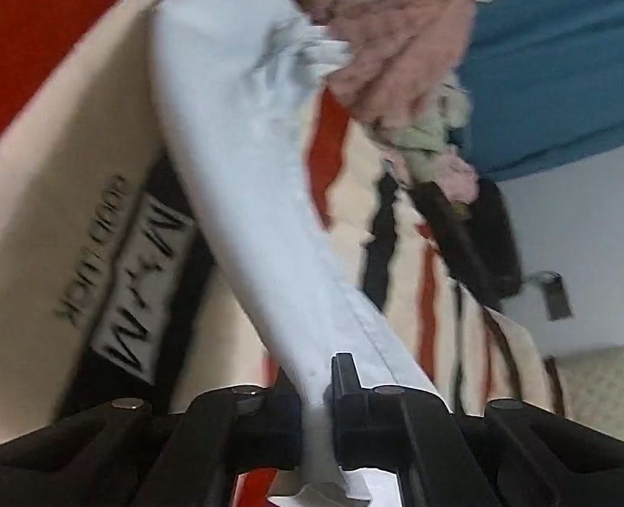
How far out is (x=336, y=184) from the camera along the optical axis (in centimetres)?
77.8

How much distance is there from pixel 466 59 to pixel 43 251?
1823mm

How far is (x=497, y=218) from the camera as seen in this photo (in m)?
2.041

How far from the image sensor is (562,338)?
5.837ft

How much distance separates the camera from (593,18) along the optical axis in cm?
162.2

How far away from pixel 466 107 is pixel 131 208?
1664 mm

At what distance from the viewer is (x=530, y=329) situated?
1.858 m

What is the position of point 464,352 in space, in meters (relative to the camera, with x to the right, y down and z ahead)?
(0.341, 0.224, 1.168)

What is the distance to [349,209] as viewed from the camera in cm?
79.4

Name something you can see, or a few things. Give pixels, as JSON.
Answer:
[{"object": "white garment", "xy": [234, 167]}]

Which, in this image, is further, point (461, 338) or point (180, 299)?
point (461, 338)

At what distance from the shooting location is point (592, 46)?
1709mm

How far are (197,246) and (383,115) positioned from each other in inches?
41.60

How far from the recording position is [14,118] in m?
0.307

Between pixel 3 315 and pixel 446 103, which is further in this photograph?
pixel 446 103

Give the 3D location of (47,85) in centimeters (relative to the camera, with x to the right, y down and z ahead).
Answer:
(-18.8, -11.8, 33.8)

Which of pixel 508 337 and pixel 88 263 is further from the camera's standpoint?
pixel 508 337

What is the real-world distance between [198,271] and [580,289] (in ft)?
5.760
